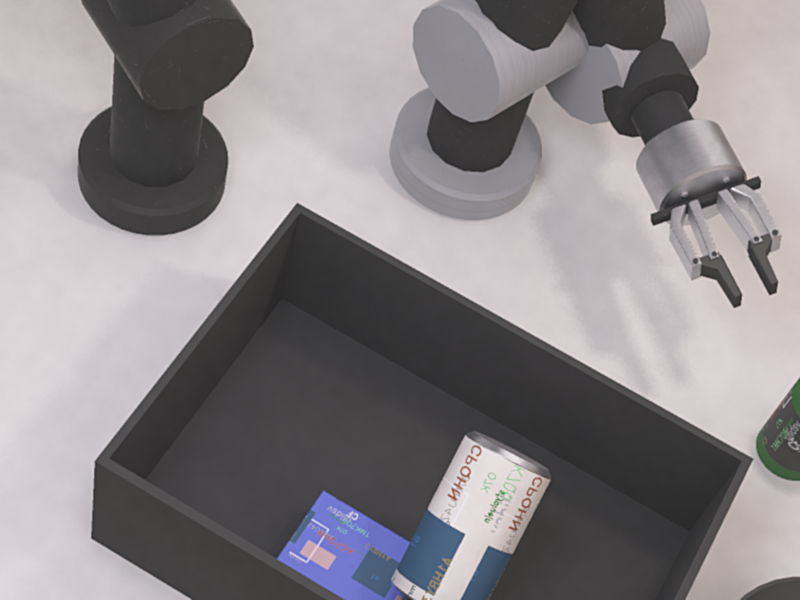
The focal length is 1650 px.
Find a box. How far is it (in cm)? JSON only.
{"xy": [345, 551], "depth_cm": 117.2}
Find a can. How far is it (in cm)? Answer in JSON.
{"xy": [471, 523], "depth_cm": 110.6}
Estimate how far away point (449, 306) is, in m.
1.209
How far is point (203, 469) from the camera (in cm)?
121.9
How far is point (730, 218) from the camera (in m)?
1.251
